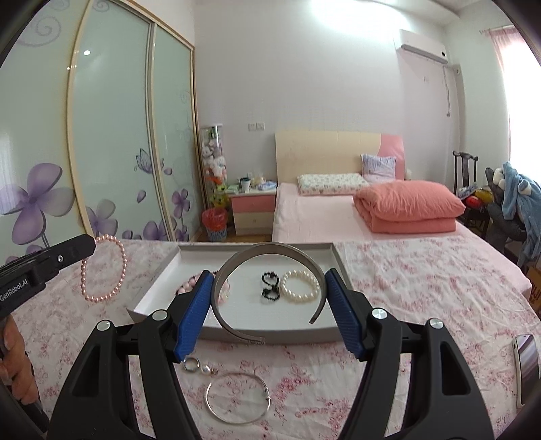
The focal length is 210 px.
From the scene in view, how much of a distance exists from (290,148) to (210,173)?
0.890m

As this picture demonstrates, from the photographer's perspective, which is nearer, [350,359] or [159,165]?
[350,359]

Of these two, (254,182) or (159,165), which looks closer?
(159,165)

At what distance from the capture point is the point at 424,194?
3.325ft

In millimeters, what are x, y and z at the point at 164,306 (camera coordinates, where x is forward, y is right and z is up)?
(292, -174, -142)

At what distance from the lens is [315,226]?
1.271 metres

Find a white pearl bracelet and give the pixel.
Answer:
(301, 286)

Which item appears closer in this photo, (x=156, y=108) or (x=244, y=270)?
(x=244, y=270)

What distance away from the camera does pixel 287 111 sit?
79.84 inches

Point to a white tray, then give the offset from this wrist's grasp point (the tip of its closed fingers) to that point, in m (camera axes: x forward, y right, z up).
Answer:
(162, 281), offset (0.218, -0.205, -0.080)

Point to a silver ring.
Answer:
[192, 364]

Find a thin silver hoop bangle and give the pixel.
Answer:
(238, 398)

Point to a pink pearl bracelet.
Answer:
[105,267]

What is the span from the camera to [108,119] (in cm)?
88.3

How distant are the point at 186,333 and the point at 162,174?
68.94 inches

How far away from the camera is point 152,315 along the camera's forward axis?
0.233 feet

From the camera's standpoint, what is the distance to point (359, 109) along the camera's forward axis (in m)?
1.938

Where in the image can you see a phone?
(526, 366)

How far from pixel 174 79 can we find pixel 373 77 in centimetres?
214.3

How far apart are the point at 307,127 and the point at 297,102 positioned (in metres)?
0.309

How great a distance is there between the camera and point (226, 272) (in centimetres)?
12.4

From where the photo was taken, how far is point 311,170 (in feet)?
7.094

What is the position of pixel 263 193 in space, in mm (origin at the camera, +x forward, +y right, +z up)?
(2008, -64, 253)
